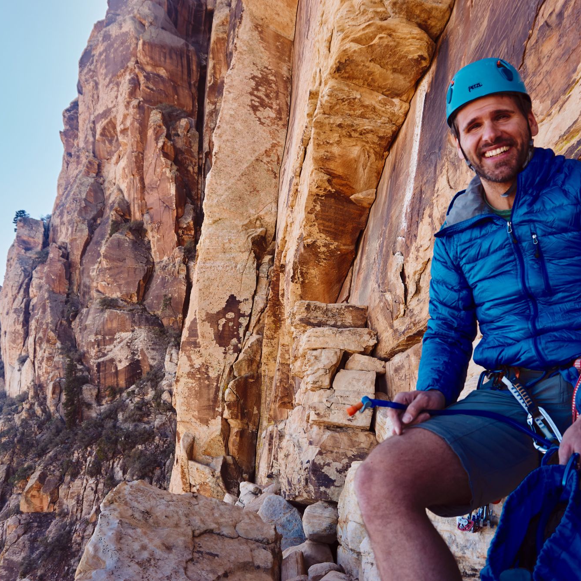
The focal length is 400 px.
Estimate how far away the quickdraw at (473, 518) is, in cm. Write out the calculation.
Edge pixels: (456, 527), (492, 511)
Real size ≈ 16.5 cm
Size in the image = √((492 − 456)² + (527 − 511)²) = 39 px
Distance = focal length × real size ÷ size in the image = 400 × 16.5 ÷ 39 = 169.2 cm
